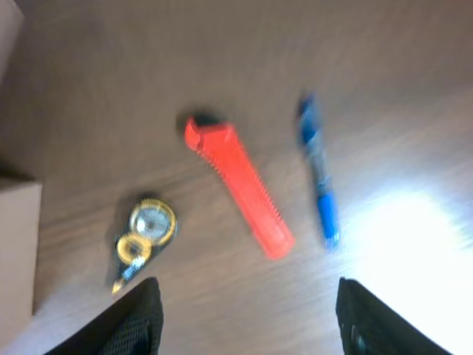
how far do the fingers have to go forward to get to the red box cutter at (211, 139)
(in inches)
around 7.4 in
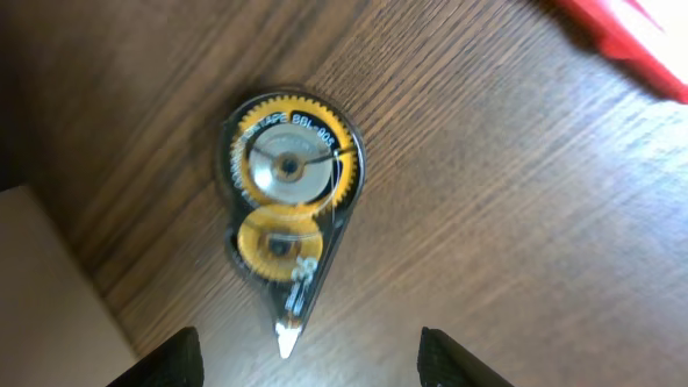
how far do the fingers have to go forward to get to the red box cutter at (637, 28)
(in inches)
around 1.4 in
